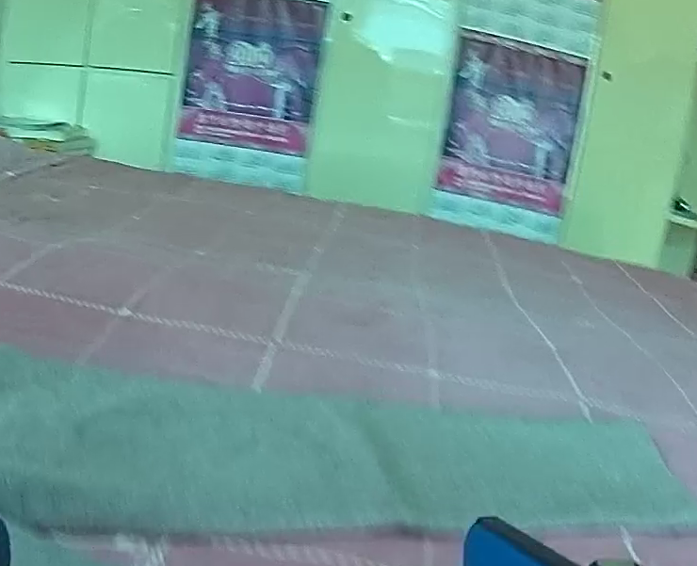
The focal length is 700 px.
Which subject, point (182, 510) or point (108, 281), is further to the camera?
point (108, 281)

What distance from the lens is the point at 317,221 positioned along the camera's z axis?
1.24 meters

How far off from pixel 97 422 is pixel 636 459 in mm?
450

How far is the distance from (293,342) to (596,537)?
354mm

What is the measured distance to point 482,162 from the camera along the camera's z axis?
78.72 inches

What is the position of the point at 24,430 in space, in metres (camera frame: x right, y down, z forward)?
(-0.224, 0.100, 0.444)

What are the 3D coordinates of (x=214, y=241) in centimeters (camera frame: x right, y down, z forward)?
(-19.0, -6.0, 99.6)

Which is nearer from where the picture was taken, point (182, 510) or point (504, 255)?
point (182, 510)

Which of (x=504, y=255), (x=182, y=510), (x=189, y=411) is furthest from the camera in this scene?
(x=504, y=255)

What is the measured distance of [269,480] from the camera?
448 millimetres

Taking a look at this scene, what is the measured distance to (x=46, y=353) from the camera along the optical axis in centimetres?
57.1

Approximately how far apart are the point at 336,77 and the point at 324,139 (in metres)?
0.18

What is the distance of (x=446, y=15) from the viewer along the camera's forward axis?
1888 millimetres

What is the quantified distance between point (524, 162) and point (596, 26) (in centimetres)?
46.7

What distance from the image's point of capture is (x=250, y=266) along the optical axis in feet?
2.98

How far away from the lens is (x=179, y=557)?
356mm

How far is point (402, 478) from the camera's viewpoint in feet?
1.58

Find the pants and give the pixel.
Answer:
[70, 441]
